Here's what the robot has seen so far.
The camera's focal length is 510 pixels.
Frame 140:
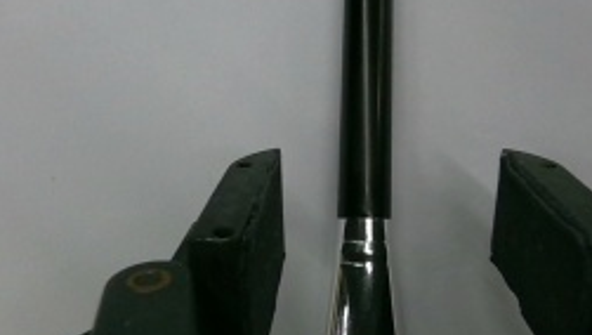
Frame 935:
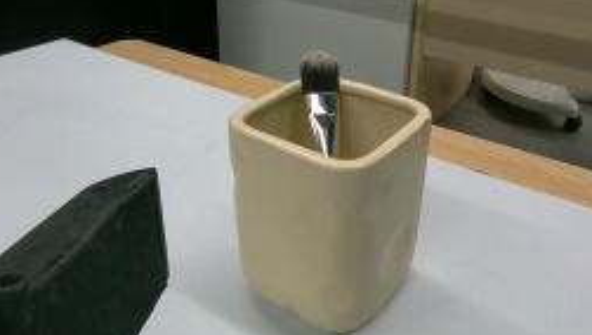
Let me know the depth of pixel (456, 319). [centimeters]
27.1 centimeters
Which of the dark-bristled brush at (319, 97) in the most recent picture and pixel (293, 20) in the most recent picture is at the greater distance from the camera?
pixel (293, 20) in the most recent picture
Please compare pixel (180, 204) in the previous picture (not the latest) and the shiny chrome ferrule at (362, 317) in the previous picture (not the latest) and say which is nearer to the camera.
the shiny chrome ferrule at (362, 317) in the previous picture (not the latest)
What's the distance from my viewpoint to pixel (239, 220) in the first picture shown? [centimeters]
7.1 centimeters
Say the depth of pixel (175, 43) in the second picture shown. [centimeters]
164.7 centimeters
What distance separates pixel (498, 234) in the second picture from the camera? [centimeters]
33.0 centimeters
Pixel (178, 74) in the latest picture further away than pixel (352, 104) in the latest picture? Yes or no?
yes
